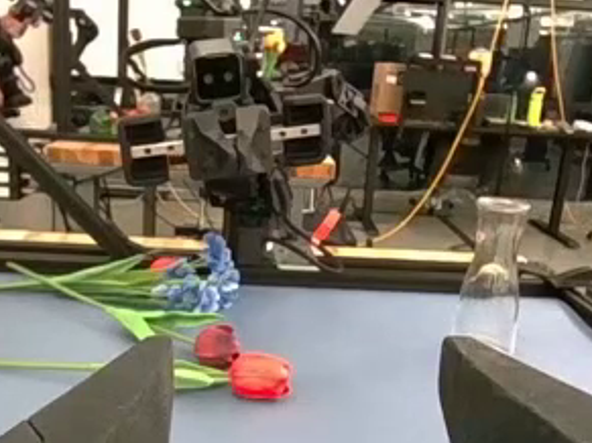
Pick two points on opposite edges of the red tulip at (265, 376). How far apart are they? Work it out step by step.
Actual span ≈ 4.4 cm
Opposite edges: (230, 376), (289, 376)
Span in pixels = 289 − 230 = 59 px
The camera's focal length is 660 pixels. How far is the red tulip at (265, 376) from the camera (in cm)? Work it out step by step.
Distance = focal length × actual span ÷ span in pixels = 660 × 4.4 ÷ 59 = 49.2 cm
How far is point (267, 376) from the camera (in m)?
0.496
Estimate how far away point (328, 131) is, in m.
0.593
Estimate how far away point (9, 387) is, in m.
0.500
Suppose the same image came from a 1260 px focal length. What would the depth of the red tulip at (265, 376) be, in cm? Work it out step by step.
Distance = focal length × actual span ÷ span in pixels = 1260 × 4.4 ÷ 59 = 94.0 cm
